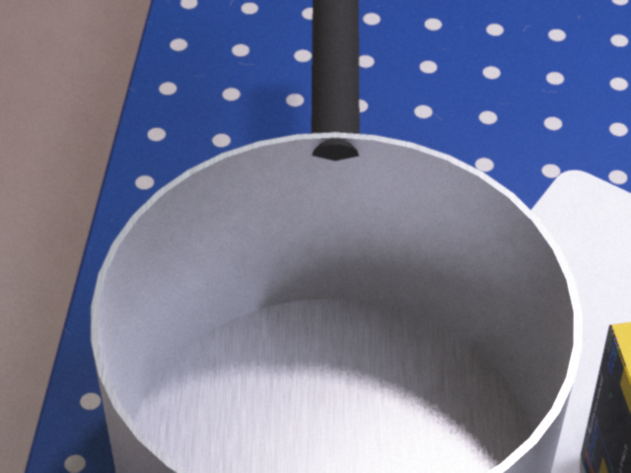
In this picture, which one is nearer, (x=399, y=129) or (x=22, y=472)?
(x=399, y=129)

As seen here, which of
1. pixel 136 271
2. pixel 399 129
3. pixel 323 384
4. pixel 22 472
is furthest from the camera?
pixel 22 472

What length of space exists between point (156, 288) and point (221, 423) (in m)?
0.073

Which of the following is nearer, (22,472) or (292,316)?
(292,316)

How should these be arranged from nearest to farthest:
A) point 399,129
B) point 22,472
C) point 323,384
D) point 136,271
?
point 136,271 → point 323,384 → point 399,129 → point 22,472

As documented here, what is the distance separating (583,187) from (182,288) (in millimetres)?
233

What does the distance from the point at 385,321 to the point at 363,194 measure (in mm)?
78

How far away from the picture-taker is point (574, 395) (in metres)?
0.831

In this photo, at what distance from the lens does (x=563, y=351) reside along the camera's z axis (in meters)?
0.740

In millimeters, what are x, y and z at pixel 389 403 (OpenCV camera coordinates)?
(35, 78, 822)

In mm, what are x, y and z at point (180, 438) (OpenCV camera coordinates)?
(-62, 93, 808)

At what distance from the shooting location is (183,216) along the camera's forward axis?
778 mm

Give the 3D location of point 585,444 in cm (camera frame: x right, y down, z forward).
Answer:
(12.2, 9.5, 79.7)

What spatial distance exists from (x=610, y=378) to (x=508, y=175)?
20.5 centimetres

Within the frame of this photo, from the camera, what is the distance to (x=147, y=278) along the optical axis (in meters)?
0.779

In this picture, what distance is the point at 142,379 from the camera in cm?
81.3

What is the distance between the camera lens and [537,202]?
910 millimetres

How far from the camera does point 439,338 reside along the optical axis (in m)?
0.847

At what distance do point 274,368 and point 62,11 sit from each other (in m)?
1.520

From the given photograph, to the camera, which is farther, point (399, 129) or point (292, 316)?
point (399, 129)

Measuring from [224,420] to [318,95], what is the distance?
0.514 feet

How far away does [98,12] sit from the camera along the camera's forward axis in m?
2.279

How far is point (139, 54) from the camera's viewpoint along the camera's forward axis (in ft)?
3.215
